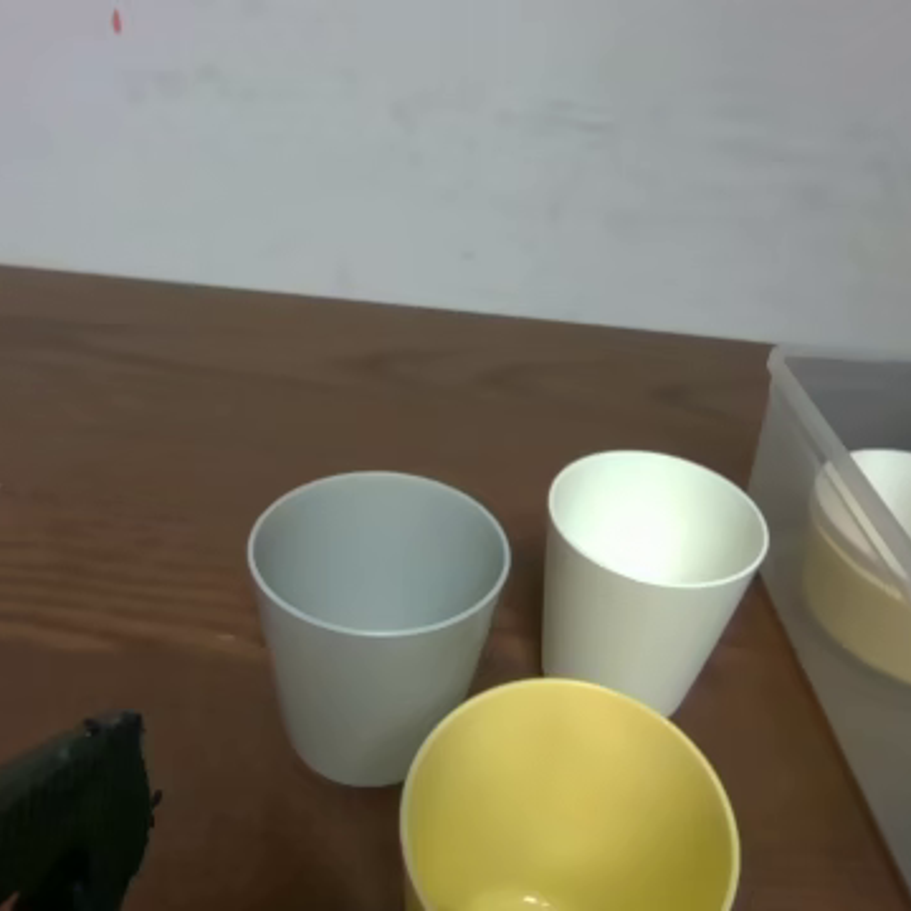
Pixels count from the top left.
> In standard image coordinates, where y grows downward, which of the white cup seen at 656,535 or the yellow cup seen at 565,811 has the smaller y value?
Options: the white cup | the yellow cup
the white cup
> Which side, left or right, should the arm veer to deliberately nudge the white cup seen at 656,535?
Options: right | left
right
